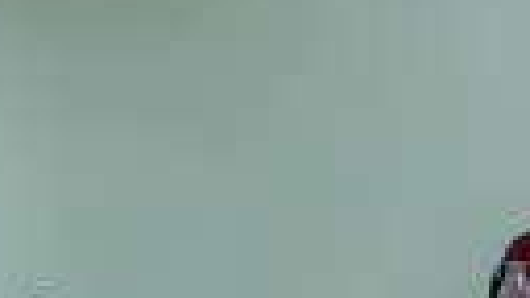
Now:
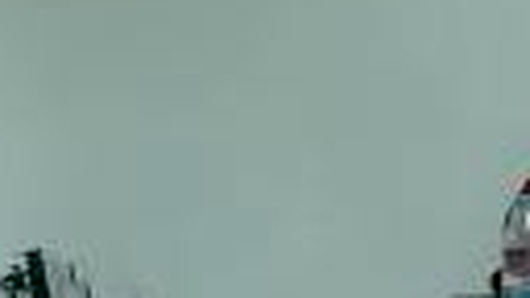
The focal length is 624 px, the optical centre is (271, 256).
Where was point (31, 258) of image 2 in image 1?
out of view
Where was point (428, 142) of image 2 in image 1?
[421, 215]
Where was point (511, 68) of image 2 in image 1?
[492, 157]
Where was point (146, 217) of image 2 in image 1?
[158, 271]
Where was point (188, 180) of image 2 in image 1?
[201, 239]
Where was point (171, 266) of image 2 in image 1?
out of view
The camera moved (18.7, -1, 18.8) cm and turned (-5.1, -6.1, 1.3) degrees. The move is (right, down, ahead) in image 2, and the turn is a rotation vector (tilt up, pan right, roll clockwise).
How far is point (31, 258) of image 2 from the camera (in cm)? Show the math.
Match in image 1: out of view, so can't triangulate
Estimated depth ≈ 187.9 cm
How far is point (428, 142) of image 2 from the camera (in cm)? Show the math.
Match in image 1: (421, 215)
Lens distortion: small
Without the rotation = (421, 215) rotated by (5.1, 6.1, -1.3) degrees = (494, 152)
Disparity in x = 494 - 428 = 66 px
Pixels from centre = 494 - 271 = 223 px
Depth = (focal length * move right - pixels from centre * move ahead) / disparity = (624 * 18.7 - 223 * 18.8) / 66 = (11668.8 - 4192.4) / 66 = 7476.4 / 66 = 113.3 cm
